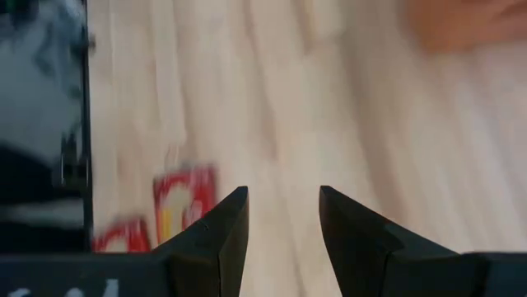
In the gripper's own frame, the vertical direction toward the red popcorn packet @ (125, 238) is down.
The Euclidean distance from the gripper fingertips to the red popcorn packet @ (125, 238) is 39.5 centimeters.
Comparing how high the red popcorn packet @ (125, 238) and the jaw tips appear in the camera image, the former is lower.
